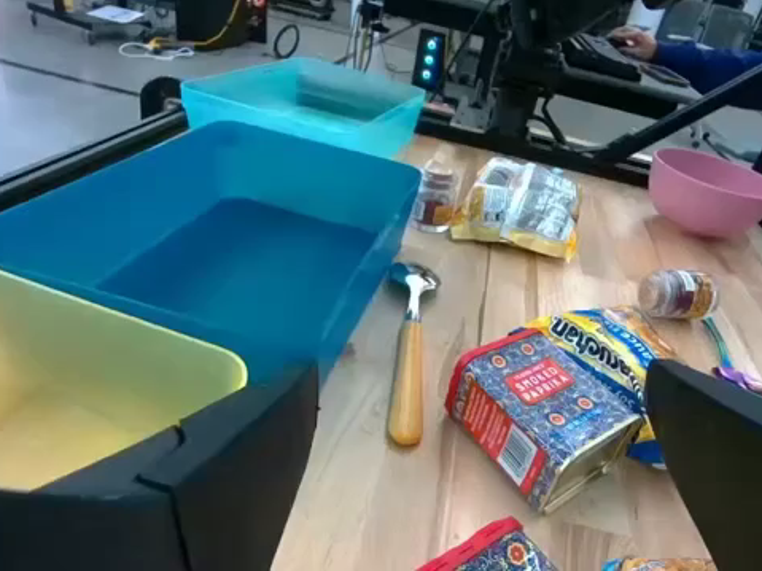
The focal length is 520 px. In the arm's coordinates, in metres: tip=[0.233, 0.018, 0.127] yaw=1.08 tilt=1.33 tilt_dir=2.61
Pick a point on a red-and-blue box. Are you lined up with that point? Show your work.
Red-and-blue box: at (541, 417)
Spot straight below the gripper: below the picture
Gap right in the picture ≈ 0.061 m
Gap up in the picture ≈ 0.096 m
Picture right, in the arm's axes = (cos(yaw), sin(yaw)) = (cos(1.08), sin(1.08)) = (0.471, 0.882)
Picture up, in the arm's axes = (-sin(yaw), cos(yaw)) = (-0.882, 0.471)
Move = gap right × picture right + gap up × picture up = 0.061 × (0.471, 0.882) + 0.096 × (-0.882, 0.471) = (-0.056, 0.099) m
Target = tip + move = (0.233, 0.018) + (-0.056, 0.099) = (0.177, 0.117) m
Length of the move = √((-0.056)² + 0.099²) = 0.114 m
Lined up (within 0.02 m)? 0.114 ≥ 0.02, so no
